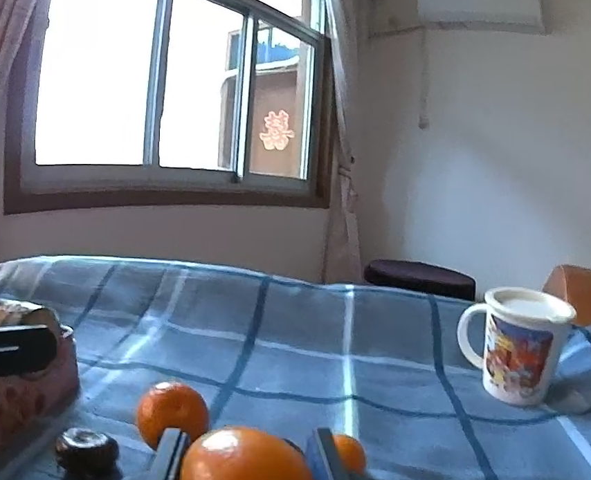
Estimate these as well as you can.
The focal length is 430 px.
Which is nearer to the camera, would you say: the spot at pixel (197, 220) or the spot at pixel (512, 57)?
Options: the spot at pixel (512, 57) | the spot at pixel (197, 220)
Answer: the spot at pixel (197, 220)
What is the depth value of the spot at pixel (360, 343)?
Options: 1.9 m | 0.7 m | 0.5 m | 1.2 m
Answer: 0.5 m
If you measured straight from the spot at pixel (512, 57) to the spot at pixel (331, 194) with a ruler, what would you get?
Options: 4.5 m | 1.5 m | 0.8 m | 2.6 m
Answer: 1.5 m
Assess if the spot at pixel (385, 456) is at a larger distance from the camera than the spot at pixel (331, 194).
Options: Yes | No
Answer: No
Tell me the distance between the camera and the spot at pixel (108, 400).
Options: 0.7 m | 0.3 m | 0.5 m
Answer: 0.3 m
